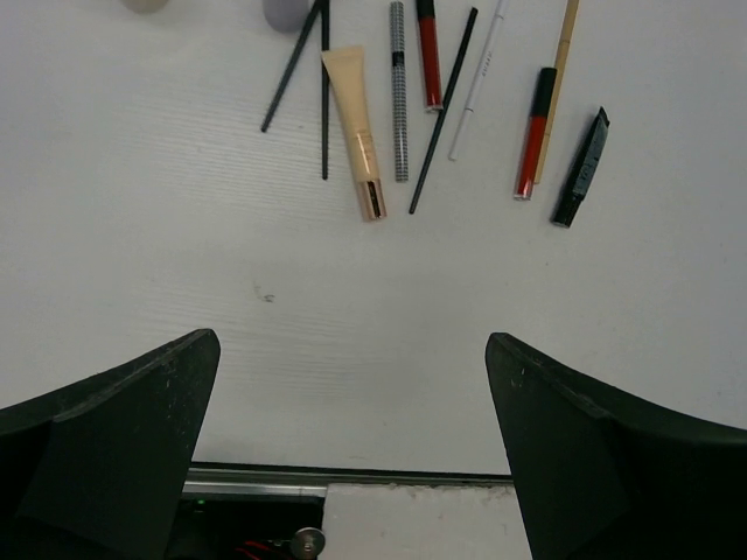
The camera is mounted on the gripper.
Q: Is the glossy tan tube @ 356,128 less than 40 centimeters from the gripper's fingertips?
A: Yes.
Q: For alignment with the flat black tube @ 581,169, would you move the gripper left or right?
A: For the flat black tube @ 581,169, it's right.
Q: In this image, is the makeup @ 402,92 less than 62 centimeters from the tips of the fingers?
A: Yes.
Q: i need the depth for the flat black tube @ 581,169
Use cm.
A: 36.2 centimeters from the camera.
